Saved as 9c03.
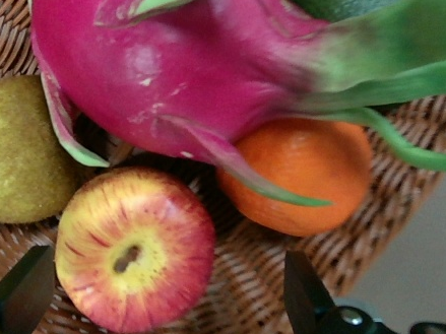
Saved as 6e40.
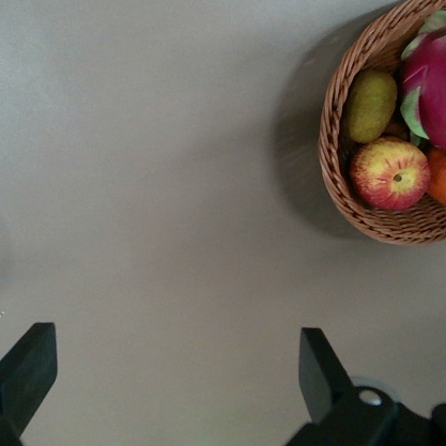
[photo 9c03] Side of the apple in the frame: left.
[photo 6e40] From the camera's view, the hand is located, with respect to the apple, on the left.
